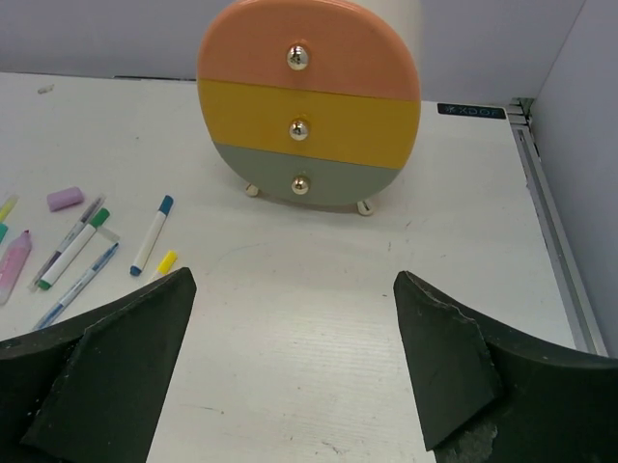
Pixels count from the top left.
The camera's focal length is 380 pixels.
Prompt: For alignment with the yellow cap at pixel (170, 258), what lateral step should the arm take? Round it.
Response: 16 centimeters to the left

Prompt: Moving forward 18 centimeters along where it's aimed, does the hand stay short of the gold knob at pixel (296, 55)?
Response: yep

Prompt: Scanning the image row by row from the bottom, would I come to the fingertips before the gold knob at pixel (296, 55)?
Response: yep

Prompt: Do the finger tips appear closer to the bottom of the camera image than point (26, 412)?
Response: nope

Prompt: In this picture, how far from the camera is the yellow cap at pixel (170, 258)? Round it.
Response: 45 centimeters

